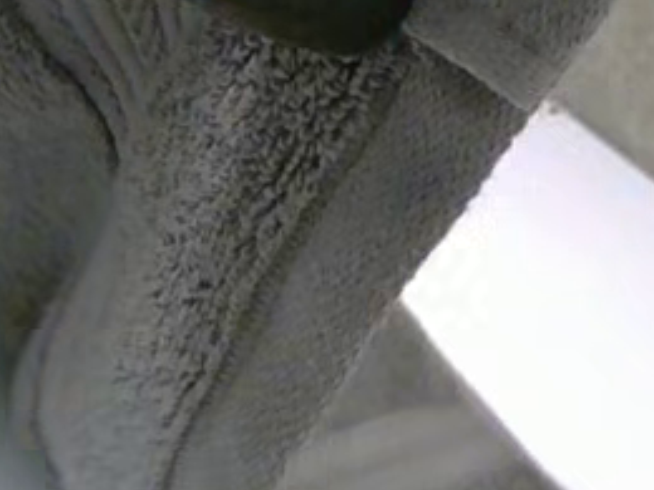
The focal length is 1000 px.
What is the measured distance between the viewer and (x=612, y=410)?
19.02 inches

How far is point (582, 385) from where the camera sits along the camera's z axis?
49.0 cm

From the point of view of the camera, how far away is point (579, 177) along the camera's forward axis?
66.4cm

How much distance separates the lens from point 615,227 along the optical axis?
62.8 cm
